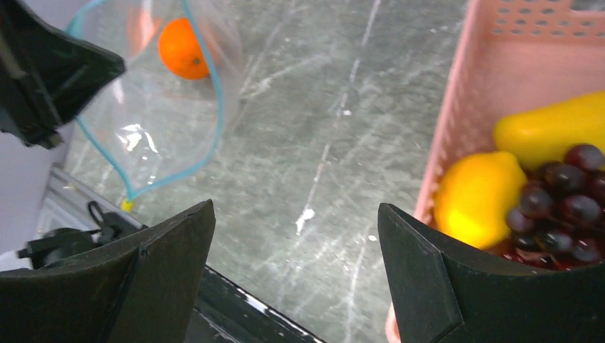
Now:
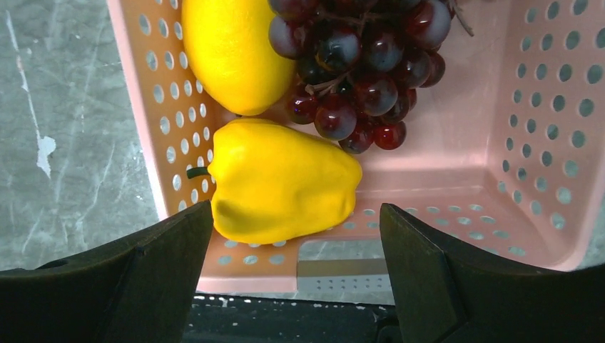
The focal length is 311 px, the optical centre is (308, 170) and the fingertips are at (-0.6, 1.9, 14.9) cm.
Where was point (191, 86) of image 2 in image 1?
[429, 218]
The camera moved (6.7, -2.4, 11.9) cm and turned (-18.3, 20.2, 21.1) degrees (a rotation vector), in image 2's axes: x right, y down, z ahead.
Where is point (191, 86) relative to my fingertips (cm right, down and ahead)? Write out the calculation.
Match in image 1: (429, 218)
Lens distortion: small
With the camera's turn undone = (429, 218) rotated by (18.3, -20.2, -21.1) degrees = (307, 94)
Parallax in x = 307 − 191 = 116 px
Pixels from centre = 307 − 308 = -1 px
Depth = (focal length × move right − pixels from centre × move ahead) ÷ parallax = (311 × 6.7 − (-1) × 11.9) ÷ 116 = (2083.7 − (-11.9)) ÷ 116 = 2095.6 ÷ 116 = 18.1 cm
Right of the camera = (x − centre x) × depth ÷ focal length = (191 − 308) × 18.1 ÷ 311 = -6.8 cm
Down from the camera = (y − centre y) × depth ÷ focal length = (86 − 170) × 18.1 ÷ 311 = -4.9 cm
From the fingertips = (right, down, depth) − fingertips = (-6.8, -4.9, 18.1) − (-0.6, 1.9, 14.9) = (-6.2, -6.8, 3.2) cm
Would closing now pinch that exact spot? no
